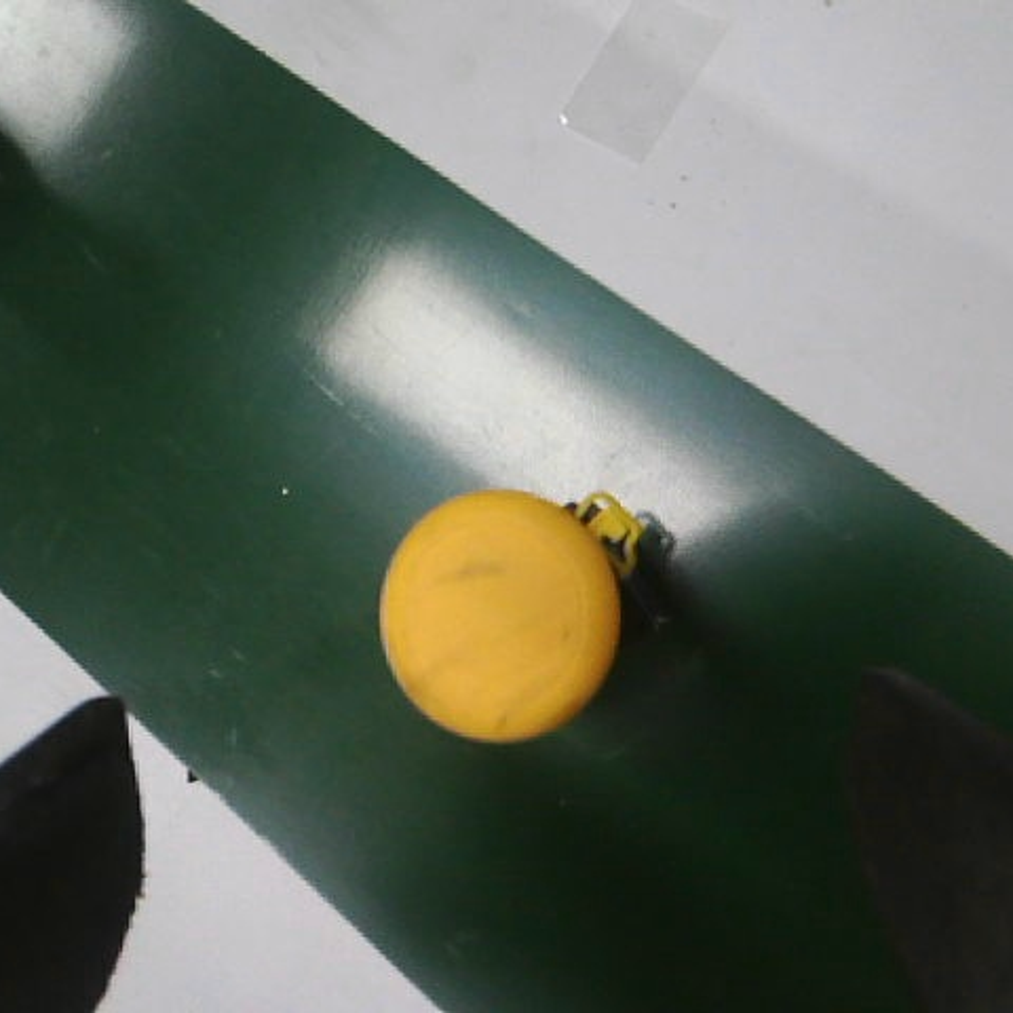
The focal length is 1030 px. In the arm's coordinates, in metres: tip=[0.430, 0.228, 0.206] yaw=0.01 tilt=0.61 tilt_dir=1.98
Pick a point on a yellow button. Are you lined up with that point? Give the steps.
Yellow button: at (501, 602)
Where the gripper would land if lowered straight down: (631, 725)
Offset right in the image ~ -0.008 m
Offset up in the image ~ 0.021 m
Image right, in the arm's axes = (cos(yaw), sin(yaw)) = (cos(0.01), sin(0.01)) = (1.000, 0.010)
Image up, in the arm's axes = (-sin(yaw), cos(yaw)) = (-0.010, 1.000)
Move = offset right * image right + offset up * image up = -0.008 * (1.000, 0.010) + 0.021 * (-0.010, 1.000) = (-0.008, 0.021) m
New position = tip + move = (0.430, 0.228) + (-0.008, 0.021) = (0.422, 0.249) m
Distance to move = sqrt((-0.008)**2 + 0.021**2) = 0.022 m
Lined up (within 0.02 m)? 0.022 >= 0.02, so no
